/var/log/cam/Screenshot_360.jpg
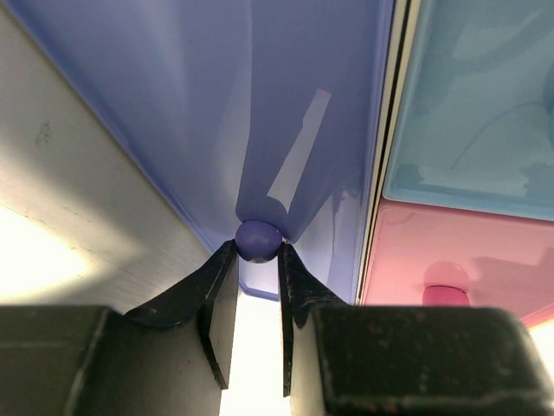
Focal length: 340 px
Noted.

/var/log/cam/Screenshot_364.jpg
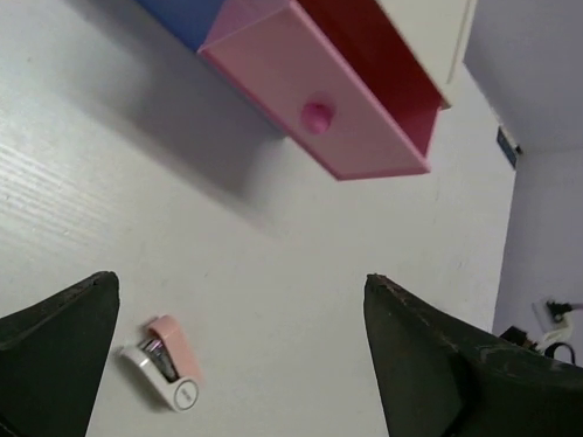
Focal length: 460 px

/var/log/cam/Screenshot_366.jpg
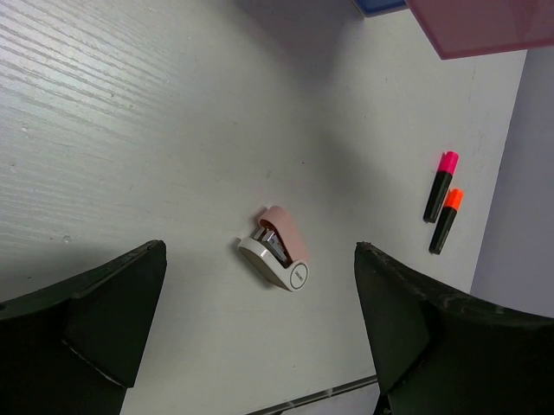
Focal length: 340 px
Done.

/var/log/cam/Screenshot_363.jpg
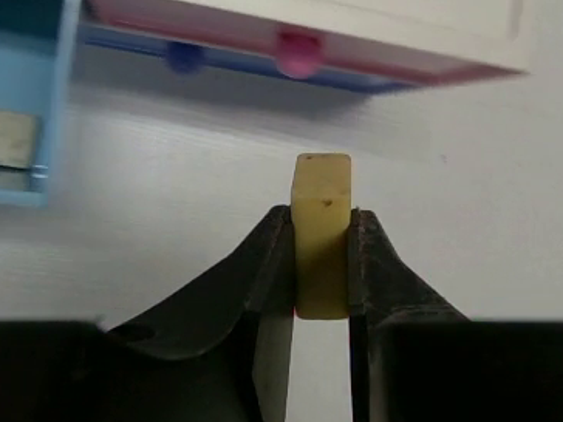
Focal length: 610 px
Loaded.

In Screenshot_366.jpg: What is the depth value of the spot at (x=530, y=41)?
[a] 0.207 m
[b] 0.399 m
[a] 0.207 m
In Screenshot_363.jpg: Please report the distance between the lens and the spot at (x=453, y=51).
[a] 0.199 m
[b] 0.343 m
[a] 0.199 m
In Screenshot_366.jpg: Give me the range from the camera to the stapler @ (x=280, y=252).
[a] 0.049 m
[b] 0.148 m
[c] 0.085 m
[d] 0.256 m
[d] 0.256 m
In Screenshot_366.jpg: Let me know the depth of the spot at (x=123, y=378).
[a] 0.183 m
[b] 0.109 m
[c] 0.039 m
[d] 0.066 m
[b] 0.109 m
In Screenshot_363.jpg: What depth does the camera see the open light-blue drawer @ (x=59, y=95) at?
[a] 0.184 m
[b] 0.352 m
[a] 0.184 m
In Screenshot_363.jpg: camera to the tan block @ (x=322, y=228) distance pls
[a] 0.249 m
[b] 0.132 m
[b] 0.132 m
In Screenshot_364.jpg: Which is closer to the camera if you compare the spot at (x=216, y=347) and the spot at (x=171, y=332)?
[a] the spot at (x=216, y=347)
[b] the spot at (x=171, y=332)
[b] the spot at (x=171, y=332)
